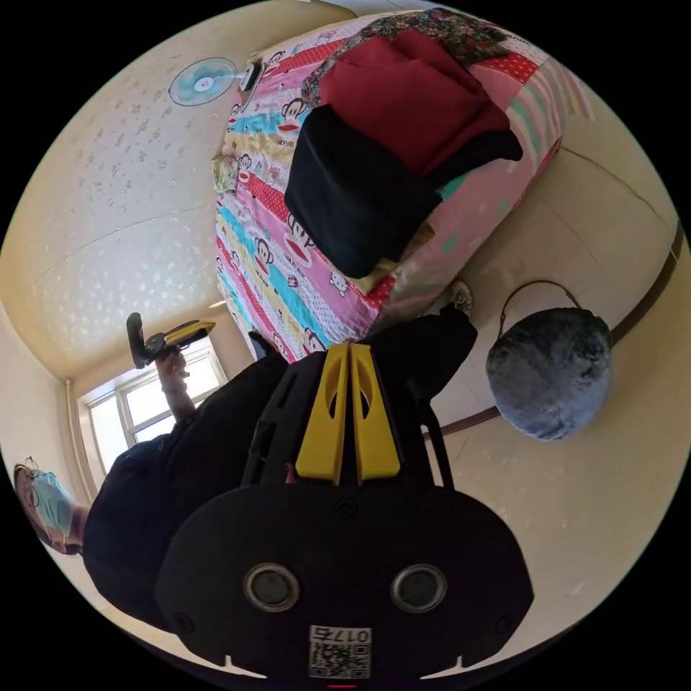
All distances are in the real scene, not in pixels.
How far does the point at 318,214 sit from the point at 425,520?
0.241m

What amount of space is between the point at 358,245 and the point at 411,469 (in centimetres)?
18.2

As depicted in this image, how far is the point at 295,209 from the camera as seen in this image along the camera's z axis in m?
0.209

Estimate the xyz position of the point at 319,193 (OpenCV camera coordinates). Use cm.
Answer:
(-2.6, -16.0, 16.2)

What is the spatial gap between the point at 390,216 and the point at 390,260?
64 millimetres

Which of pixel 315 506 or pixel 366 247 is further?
pixel 366 247

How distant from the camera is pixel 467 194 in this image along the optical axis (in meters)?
0.145

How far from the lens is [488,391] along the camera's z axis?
487 millimetres

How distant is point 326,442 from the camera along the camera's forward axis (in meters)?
0.067

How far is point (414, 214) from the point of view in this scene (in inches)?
5.62

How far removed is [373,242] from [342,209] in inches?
1.66

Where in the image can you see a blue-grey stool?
(550, 371)

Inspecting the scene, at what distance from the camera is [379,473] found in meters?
0.059

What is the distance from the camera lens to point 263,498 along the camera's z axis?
4.4 cm

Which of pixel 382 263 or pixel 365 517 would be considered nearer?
pixel 365 517

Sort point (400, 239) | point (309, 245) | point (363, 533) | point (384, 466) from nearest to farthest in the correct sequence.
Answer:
point (363, 533)
point (384, 466)
point (400, 239)
point (309, 245)

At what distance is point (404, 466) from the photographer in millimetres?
60

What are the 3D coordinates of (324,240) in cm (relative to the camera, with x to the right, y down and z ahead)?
(-2.3, -12.1, 19.4)
